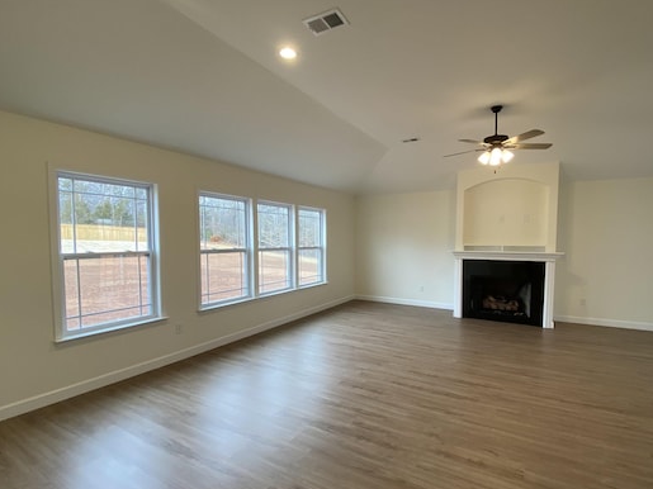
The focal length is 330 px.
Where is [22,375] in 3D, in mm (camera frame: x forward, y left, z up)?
(3061, 2615, -1145)

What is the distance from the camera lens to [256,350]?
177 inches

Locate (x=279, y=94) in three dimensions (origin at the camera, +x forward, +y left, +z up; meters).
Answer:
(3.67, 0.48, 1.61)

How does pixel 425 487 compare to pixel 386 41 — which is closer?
pixel 425 487

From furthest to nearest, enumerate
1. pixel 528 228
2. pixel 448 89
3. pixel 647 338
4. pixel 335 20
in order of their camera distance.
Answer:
1. pixel 528 228
2. pixel 647 338
3. pixel 448 89
4. pixel 335 20

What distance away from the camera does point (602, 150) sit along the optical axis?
4.55 m

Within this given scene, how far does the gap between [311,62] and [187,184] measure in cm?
223

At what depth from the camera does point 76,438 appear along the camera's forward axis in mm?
2614

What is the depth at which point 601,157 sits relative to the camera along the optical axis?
15.5ft

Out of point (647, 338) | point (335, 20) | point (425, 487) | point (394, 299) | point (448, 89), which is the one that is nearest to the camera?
point (425, 487)

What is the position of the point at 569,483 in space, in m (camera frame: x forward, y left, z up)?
(1.89, -1.52, -1.49)

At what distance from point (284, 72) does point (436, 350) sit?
12.4ft

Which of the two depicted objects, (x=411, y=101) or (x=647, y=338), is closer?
(x=411, y=101)

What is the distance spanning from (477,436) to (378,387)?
42.7 inches

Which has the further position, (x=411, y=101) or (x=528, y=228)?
(x=528, y=228)

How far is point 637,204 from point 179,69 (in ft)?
22.3

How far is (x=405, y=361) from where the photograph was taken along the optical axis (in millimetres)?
3957

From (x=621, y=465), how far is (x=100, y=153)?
5112 mm

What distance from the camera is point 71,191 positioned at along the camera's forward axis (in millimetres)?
3451

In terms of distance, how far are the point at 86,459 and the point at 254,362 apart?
184 centimetres

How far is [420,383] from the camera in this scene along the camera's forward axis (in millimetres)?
3363

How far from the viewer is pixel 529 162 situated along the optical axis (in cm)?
532

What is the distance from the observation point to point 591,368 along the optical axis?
11.8 feet
